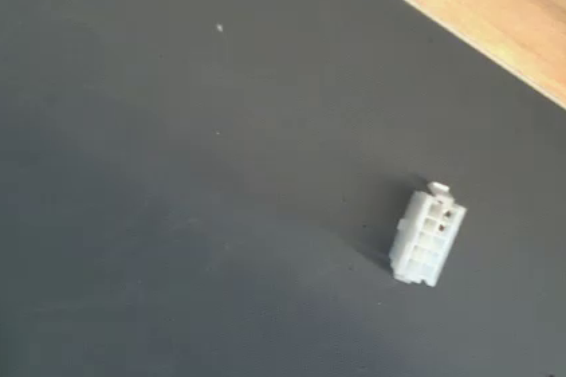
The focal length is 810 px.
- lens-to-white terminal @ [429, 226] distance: 9in
